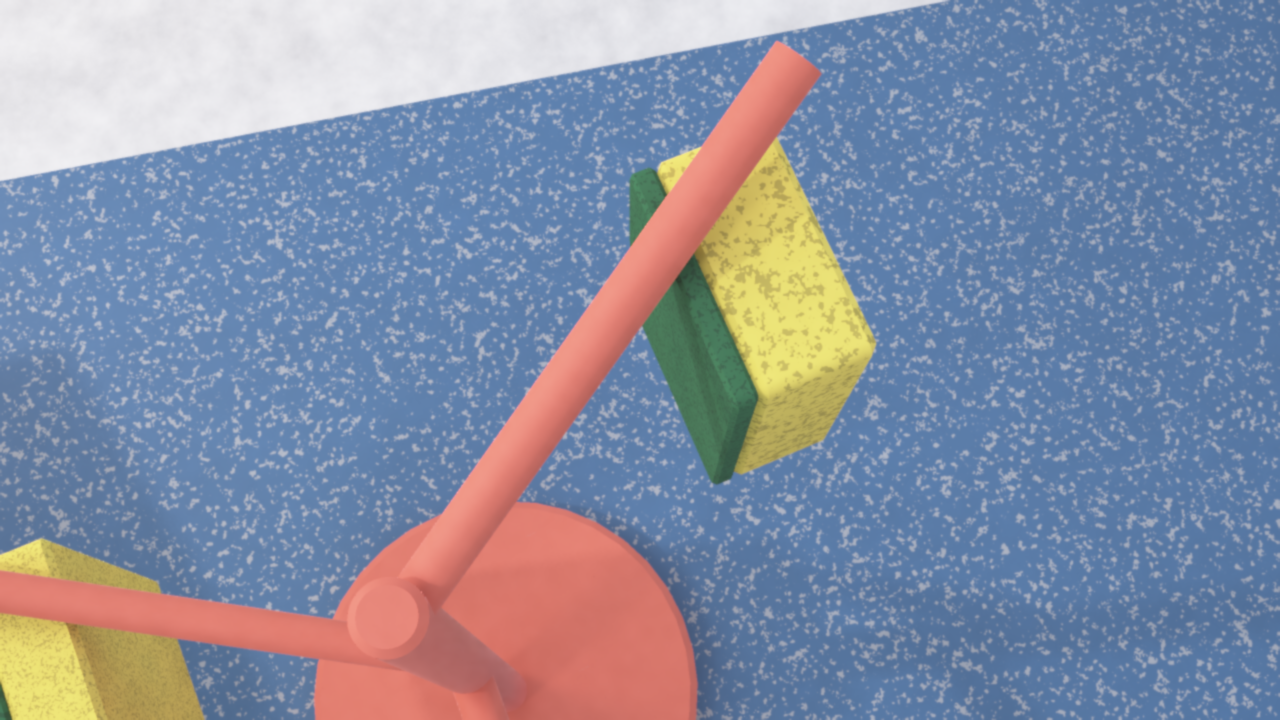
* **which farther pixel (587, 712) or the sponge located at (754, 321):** pixel (587, 712)
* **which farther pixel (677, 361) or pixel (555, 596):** pixel (555, 596)
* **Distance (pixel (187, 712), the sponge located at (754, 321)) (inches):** 10.9
